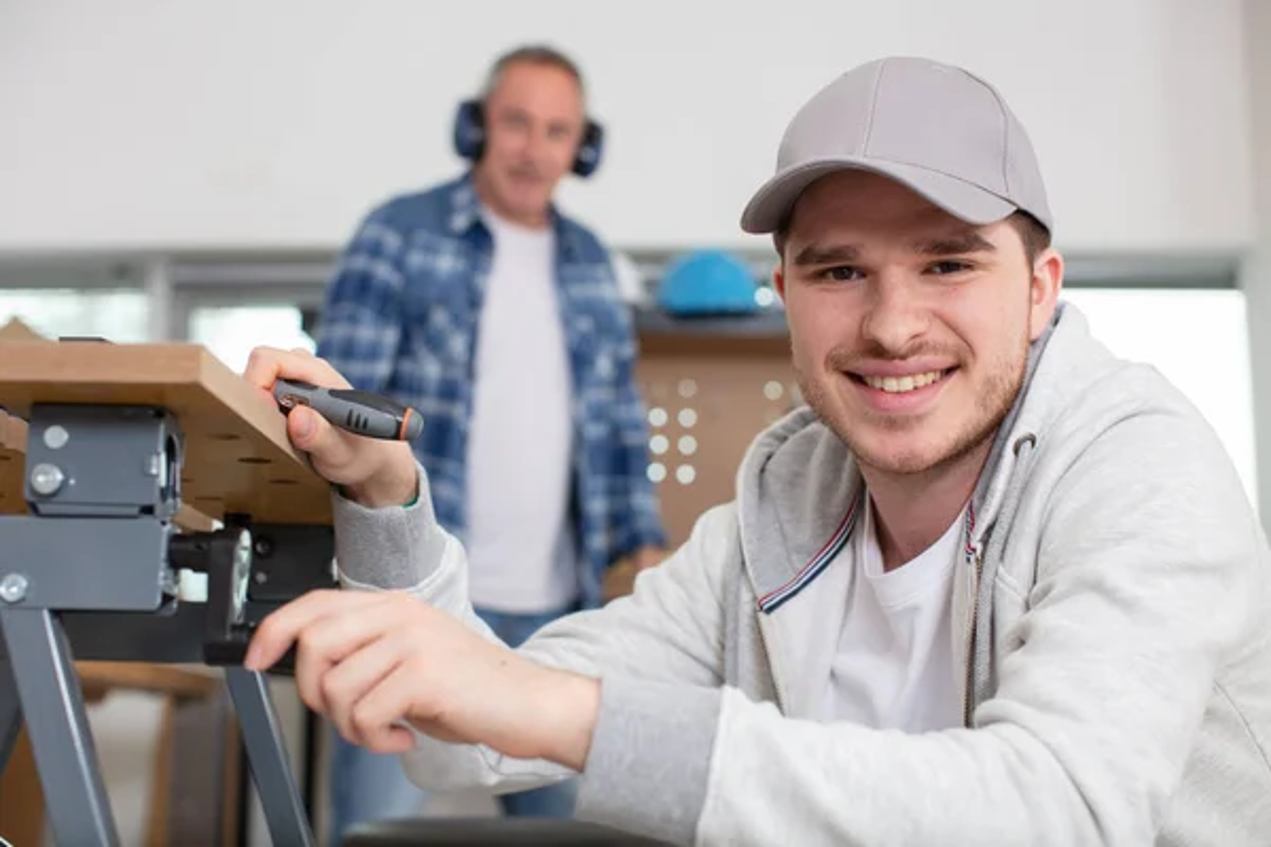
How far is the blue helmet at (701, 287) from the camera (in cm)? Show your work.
Opposite edges: (657, 290), (758, 286)
True span ~ 22.3 cm
Span in pixels = sqrt((758 - 657)**2 + (290 - 286)**2) = 101 px
Focal length ~ 1490 px
Depth = focal length * true span / span in pixels = 1490 * 22.3 / 101 = 329.0 cm
